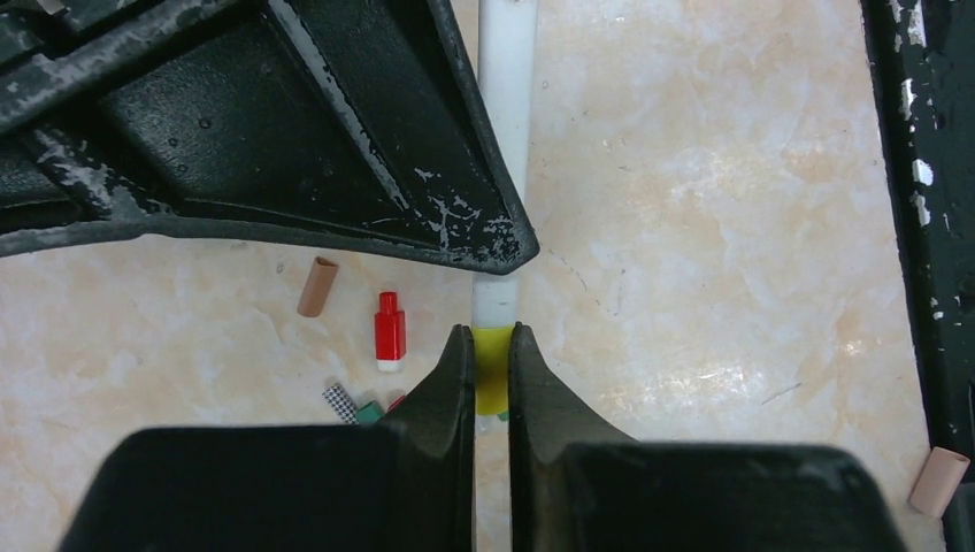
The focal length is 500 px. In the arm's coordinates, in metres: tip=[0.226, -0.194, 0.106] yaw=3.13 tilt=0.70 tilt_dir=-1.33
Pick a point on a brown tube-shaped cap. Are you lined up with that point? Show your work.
Brown tube-shaped cap: at (323, 270)
Where the gripper would land, going straight down: (537, 277)
Gap right in the picture ~ -0.107 m
Gap up in the picture ~ 0.002 m
Picture right, in the arm's axes = (cos(yaw), sin(yaw)) = (cos(3.13), sin(3.13)) = (-1.000, 0.012)
Picture up, in the arm's axes = (-sin(yaw), cos(yaw)) = (-0.012, -1.000)
Move = gap right * picture right + gap up * picture up = -0.107 * (-1.000, 0.012) + 0.002 * (-0.012, -1.000) = (0.107, -0.003) m
Goal = tip + move = (0.226, -0.194) + (0.107, -0.003) = (0.333, -0.197) m
Distance to move = sqrt(0.107**2 + (-0.003)**2) = 0.107 m
Lined up (within 0.02 m)? 0.107 >= 0.02, so no
